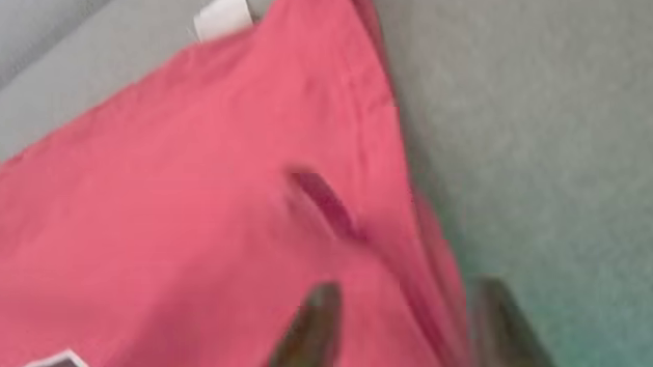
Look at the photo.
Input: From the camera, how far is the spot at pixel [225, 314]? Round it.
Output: Approximately 0.17m.
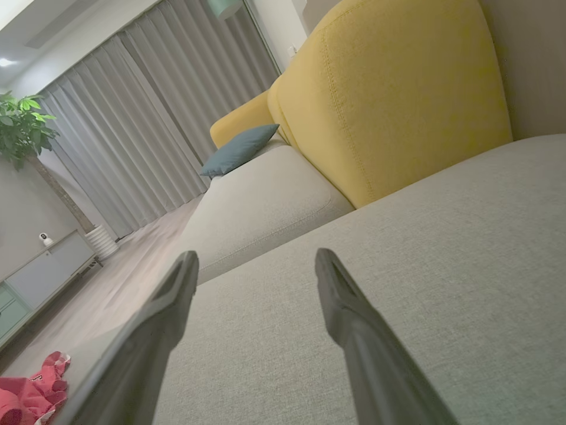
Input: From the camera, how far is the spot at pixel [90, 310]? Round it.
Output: Approximately 1.90m.
